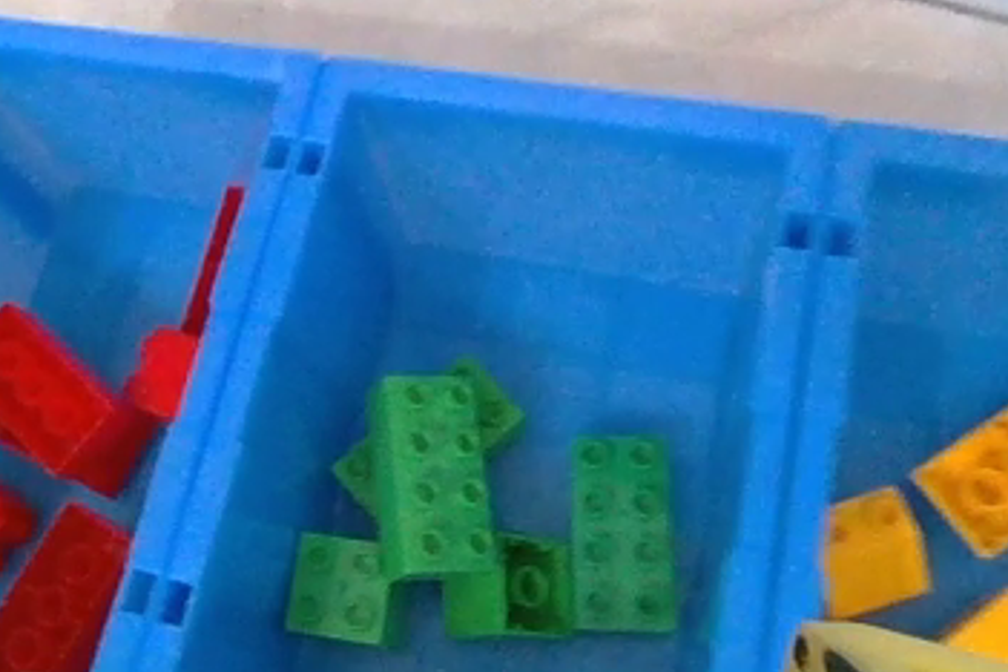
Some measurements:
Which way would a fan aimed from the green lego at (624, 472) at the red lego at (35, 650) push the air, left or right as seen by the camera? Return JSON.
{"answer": "left"}
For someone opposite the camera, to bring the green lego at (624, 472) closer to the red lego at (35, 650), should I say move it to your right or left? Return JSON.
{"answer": "right"}
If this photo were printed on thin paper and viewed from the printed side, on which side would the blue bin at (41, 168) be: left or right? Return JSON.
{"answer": "left"}
